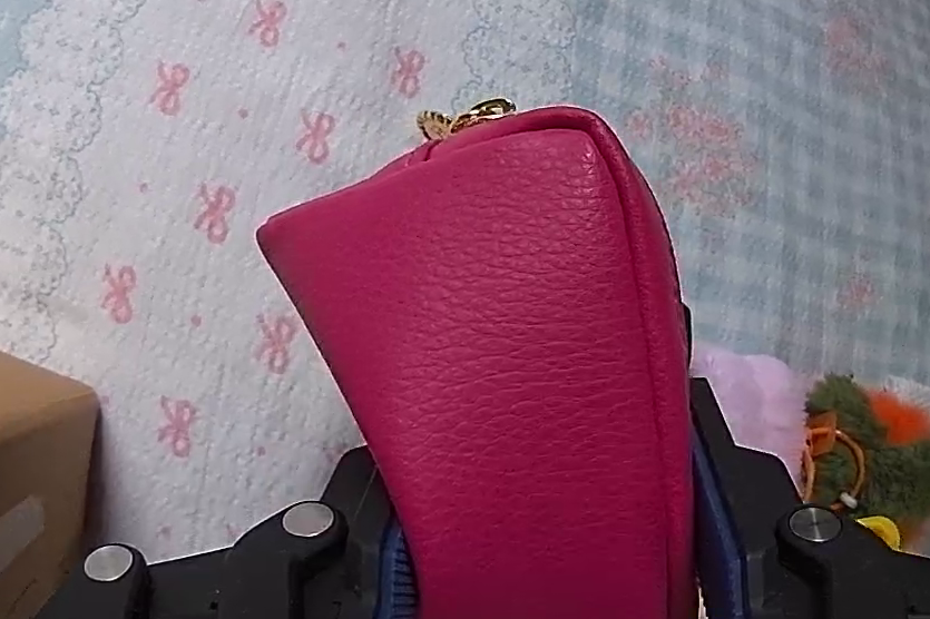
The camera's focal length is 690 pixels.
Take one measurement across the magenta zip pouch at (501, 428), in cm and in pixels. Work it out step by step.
True span ≈ 4.5 cm
Edge pixels: (368, 455), (688, 392)
Apparent span = √((688 - 368)² + (455 - 392)²) = 326 px
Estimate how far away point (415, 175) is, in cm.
9.8
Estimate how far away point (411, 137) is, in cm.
20.7
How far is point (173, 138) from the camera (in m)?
0.175
